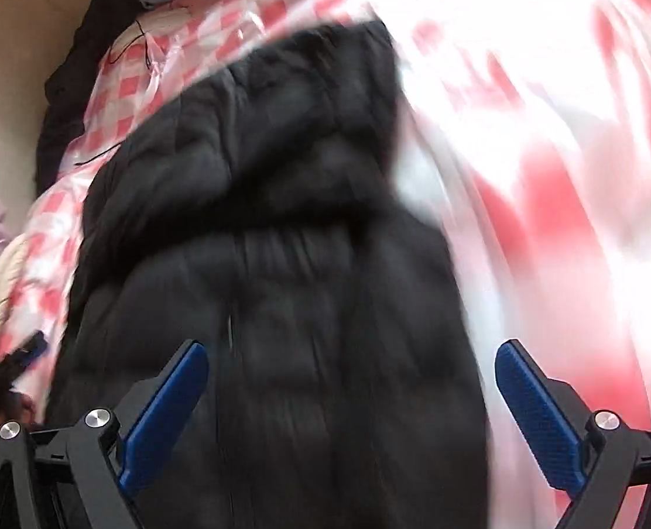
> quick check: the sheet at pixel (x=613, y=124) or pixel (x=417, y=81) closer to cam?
The sheet at pixel (x=613, y=124).
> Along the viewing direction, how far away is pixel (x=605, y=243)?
12.7 centimeters.
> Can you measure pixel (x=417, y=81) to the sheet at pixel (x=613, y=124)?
15.2 centimeters.
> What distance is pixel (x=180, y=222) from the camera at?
23.5 centimeters.
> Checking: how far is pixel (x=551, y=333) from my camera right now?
13.2 centimeters.
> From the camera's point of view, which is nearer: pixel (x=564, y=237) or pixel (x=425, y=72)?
Pixel (x=564, y=237).
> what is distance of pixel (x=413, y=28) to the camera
27.9 centimeters.
